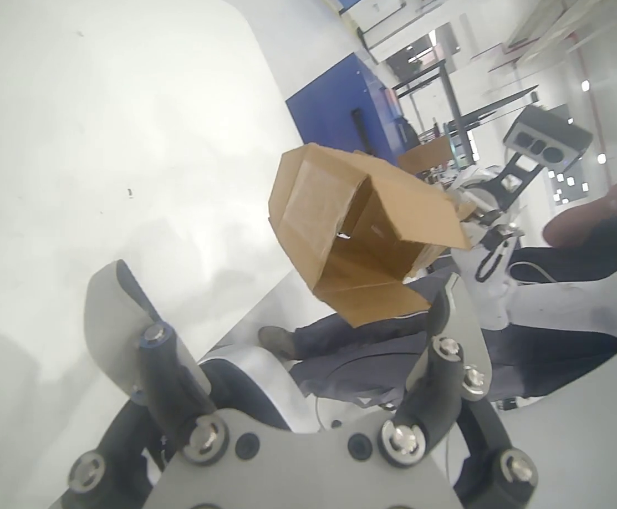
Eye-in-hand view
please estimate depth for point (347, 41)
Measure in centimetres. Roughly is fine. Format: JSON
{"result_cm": 477}

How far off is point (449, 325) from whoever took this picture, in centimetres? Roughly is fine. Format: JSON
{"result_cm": 9}

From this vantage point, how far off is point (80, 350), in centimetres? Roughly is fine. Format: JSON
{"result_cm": 22}

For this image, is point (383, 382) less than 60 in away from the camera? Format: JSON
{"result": true}

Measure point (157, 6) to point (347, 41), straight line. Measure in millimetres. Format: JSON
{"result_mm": 5626}

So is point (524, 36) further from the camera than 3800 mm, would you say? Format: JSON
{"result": true}

